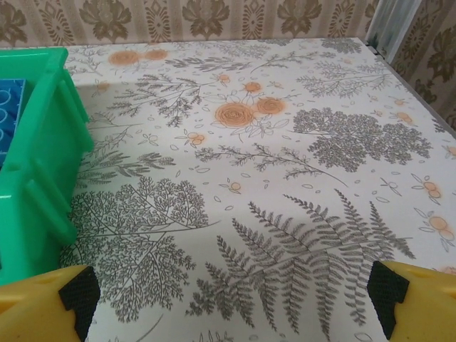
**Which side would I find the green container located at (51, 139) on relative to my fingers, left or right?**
Left

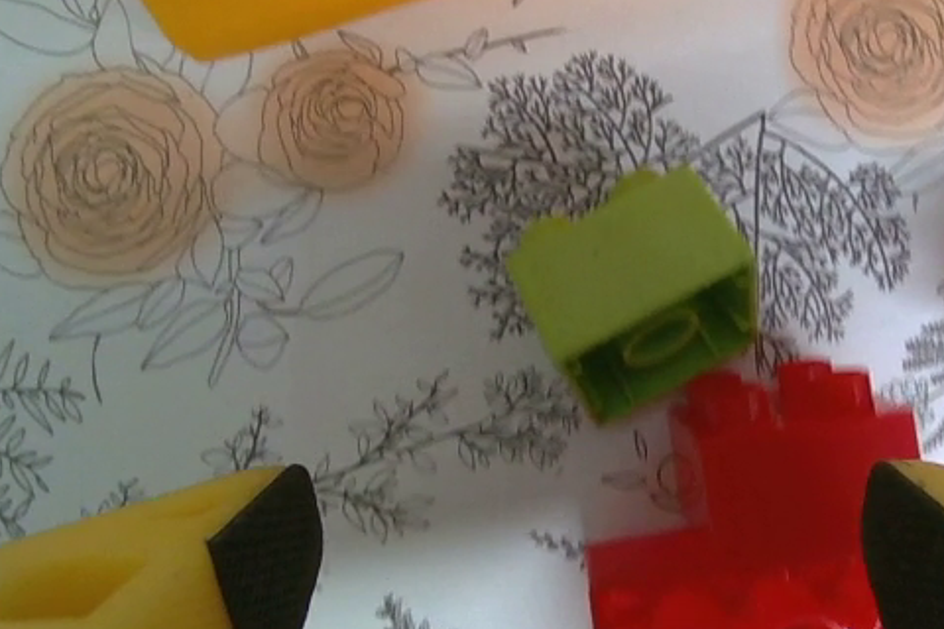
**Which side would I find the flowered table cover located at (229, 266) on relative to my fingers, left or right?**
Left

